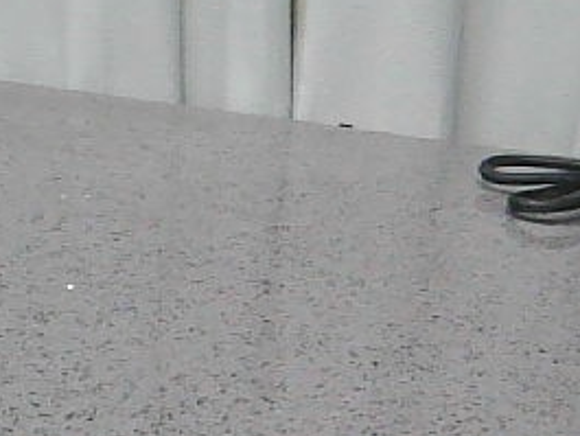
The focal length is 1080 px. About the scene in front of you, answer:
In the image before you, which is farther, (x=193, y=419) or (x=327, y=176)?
(x=327, y=176)

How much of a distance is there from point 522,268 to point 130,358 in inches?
7.81

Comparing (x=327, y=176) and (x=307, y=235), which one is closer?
(x=307, y=235)

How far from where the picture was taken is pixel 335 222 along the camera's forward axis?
54.5cm

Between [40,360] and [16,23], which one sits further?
[16,23]

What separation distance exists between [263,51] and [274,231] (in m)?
0.190

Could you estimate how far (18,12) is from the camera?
2.328 feet

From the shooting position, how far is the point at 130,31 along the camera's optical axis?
699 millimetres

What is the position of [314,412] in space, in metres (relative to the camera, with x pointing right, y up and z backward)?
(0.009, -0.069, -0.380)

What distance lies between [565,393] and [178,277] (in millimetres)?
174

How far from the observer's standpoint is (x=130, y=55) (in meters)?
0.704

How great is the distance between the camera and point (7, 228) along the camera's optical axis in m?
0.510

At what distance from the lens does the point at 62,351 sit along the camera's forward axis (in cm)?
41.0

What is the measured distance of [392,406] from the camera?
15.18 inches

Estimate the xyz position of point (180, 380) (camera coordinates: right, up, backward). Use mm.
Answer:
(-39, -59, -395)

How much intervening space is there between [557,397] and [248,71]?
1.168 feet

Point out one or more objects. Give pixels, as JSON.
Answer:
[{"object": "black power cord", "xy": [552, 178]}]

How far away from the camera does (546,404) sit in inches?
15.44
